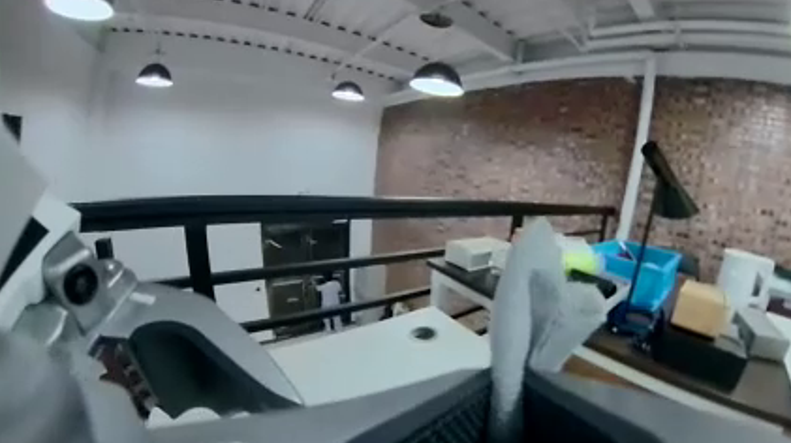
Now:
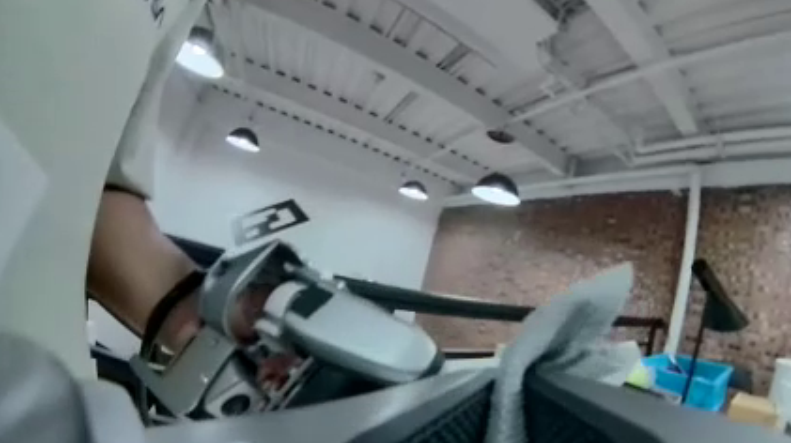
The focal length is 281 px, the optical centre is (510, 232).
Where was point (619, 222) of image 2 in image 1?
[569, 110]
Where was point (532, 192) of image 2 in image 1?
[477, 82]
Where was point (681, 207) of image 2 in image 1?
[634, 95]
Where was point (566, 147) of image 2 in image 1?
[512, 30]
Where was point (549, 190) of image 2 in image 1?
[496, 78]
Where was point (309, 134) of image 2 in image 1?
[223, 52]
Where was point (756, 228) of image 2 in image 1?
[710, 120]
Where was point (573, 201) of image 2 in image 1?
[523, 89]
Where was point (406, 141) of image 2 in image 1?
[332, 38]
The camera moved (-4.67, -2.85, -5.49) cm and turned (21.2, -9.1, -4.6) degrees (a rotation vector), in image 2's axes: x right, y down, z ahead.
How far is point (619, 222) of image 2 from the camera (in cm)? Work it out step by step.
Same point in image 1: (569, 110)
Lens distortion: small
Corrected for the turn = (569, 110) rotated by (-21.2, 9.1, 4.6) degrees = (616, 225)
Shift in x = 616 − 619 = -3 px, too small to triangulate
Depth ≈ 309.5 cm
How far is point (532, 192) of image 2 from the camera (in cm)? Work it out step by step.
Same point in image 1: (477, 82)
Lens distortion: too large to triangulate
Depth ≈ 432.2 cm
